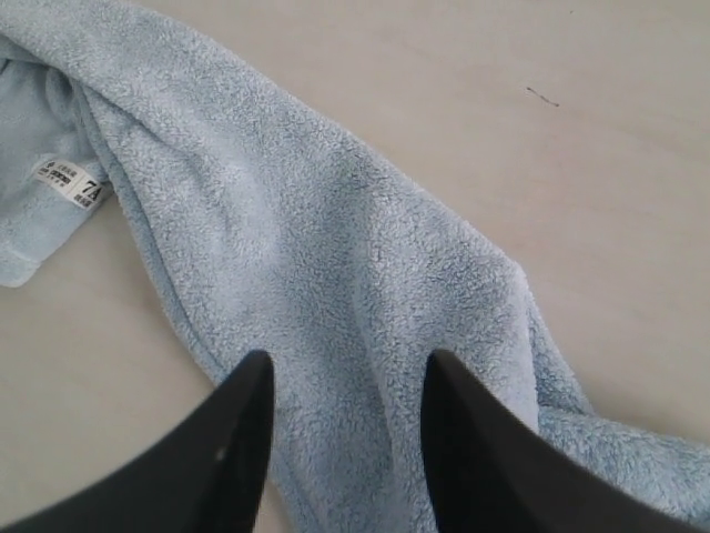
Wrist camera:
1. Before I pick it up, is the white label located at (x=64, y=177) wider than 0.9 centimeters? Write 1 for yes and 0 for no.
1
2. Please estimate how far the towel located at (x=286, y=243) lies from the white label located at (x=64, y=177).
Roughly 15.0 centimeters
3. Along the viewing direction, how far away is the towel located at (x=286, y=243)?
Roughly 30.7 centimeters
